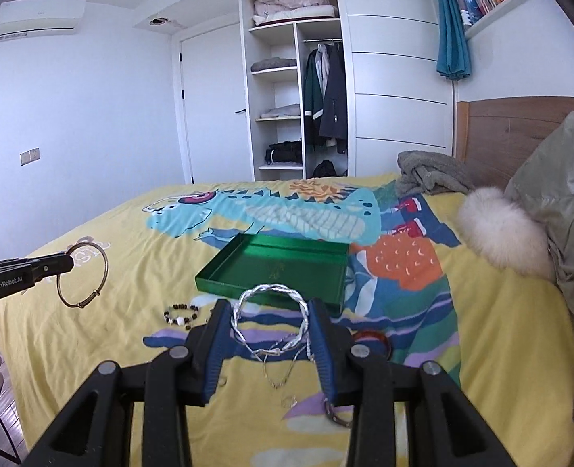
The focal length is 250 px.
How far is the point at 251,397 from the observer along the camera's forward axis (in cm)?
28.5

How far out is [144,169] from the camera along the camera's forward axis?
6.875 ft

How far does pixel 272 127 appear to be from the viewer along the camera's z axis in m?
2.026

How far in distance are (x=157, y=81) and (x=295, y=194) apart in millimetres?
2202

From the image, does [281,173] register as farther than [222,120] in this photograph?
No

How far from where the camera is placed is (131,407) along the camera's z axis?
56mm

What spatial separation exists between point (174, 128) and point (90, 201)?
1.295m

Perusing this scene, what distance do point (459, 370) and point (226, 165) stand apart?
8.481 ft

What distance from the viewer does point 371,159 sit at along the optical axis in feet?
5.042

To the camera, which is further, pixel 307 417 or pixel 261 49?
pixel 261 49

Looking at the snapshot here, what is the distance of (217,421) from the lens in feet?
0.813

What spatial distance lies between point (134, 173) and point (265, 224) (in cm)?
190.1

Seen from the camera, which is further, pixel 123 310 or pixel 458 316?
pixel 123 310

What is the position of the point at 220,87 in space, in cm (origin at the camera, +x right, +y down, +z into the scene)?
(-65.2, -149.1, 213.0)

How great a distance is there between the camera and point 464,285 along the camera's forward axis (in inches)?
13.27

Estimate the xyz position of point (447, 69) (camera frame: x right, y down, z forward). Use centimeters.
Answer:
(91.8, -90.9, 93.2)

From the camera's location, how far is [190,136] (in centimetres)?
246.1
